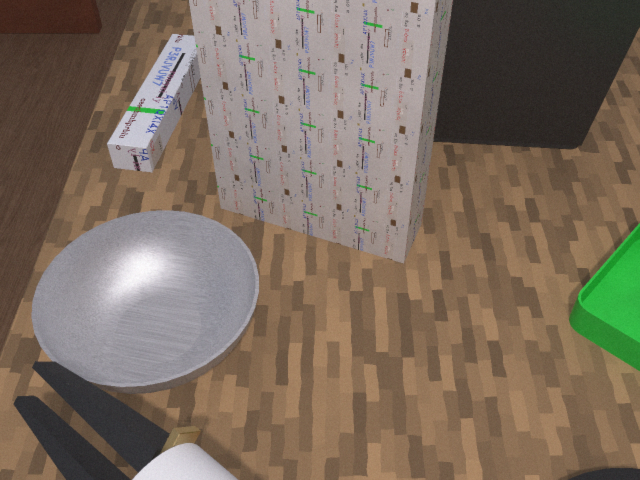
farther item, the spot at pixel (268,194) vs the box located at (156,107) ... the box located at (156,107)
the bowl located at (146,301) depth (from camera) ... 642 mm
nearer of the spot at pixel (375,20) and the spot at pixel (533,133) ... the spot at pixel (375,20)
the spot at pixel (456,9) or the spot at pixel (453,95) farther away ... the spot at pixel (453,95)
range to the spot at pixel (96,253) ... 636 mm
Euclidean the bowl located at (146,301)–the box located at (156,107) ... 250 mm
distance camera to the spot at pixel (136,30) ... 962 mm
